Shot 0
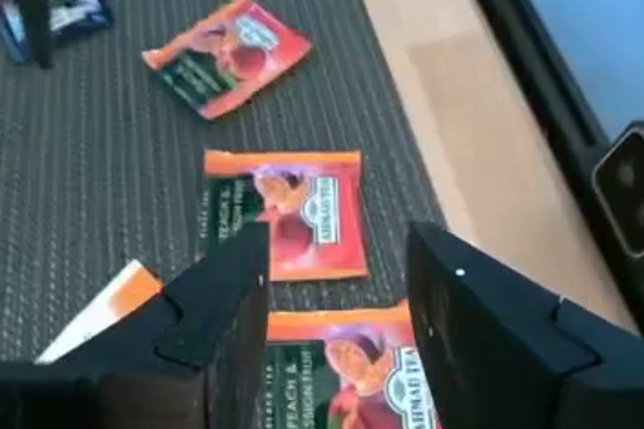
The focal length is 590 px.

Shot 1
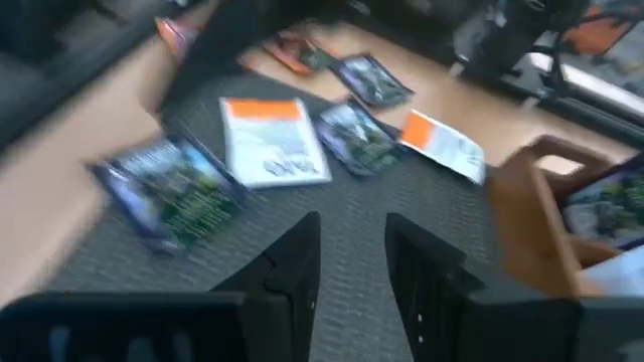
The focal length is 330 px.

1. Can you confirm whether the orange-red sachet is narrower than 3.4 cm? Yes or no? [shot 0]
No
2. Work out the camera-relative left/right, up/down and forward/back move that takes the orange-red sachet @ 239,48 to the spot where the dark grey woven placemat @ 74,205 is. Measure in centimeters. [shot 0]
Left by 8.4 cm; down by 8.8 cm; back by 3.9 cm
